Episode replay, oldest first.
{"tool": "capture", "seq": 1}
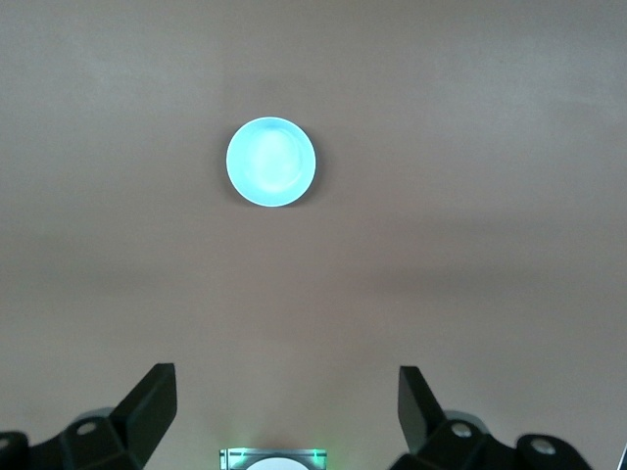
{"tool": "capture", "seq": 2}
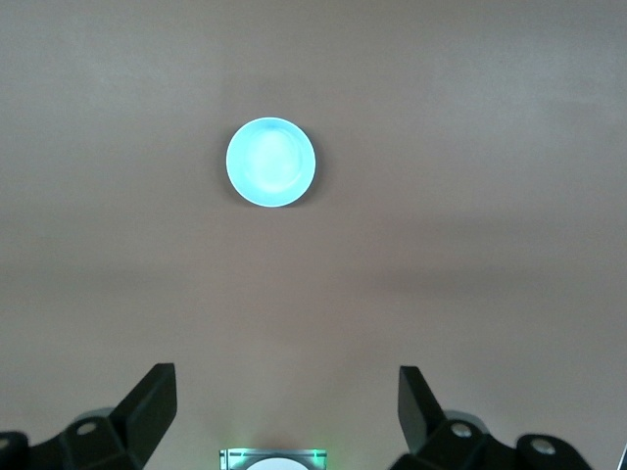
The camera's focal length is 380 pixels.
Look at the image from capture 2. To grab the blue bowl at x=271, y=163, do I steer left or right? left
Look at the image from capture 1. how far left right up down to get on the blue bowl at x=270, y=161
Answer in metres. left 0.052 / up 0.124
